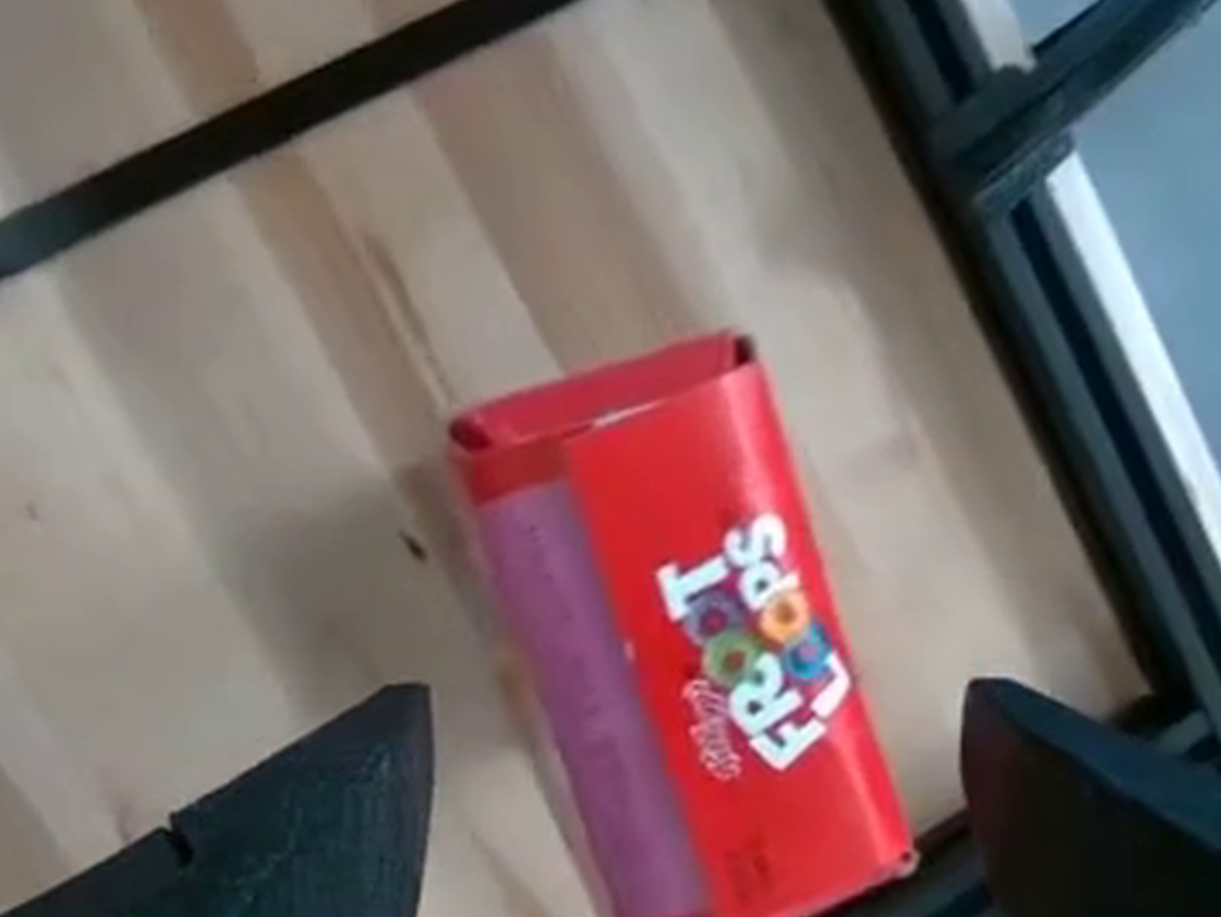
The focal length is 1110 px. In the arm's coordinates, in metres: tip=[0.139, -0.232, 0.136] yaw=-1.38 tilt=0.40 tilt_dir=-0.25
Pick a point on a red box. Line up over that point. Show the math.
Red box: pixel (658, 573)
Going straight down, the gripper lands at: (654, 691)
Gap right in the image: about 0.001 m
Gap up in the image: about 0.014 m
Image right, in the arm's axes = (cos(yaw), sin(yaw)) = (cos(-1.38), sin(-1.38)) = (0.190, -0.982)
Image up, in the arm's axes = (-sin(yaw), cos(yaw)) = (0.982, 0.190)
Move = gap right * image right + gap up * image up = 0.001 * (0.190, -0.982) + 0.014 * (0.982, 0.190) = (0.014, 0.002) m
Target = tip + move = (0.139, -0.232) + (0.014, 0.002) = (0.153, -0.230) m
Distance to move = sqrt(0.014^2 + 0.002^2) = 0.014 m
Lined up before moving (within 0.02 m)? 0.014 < 0.02, so yes
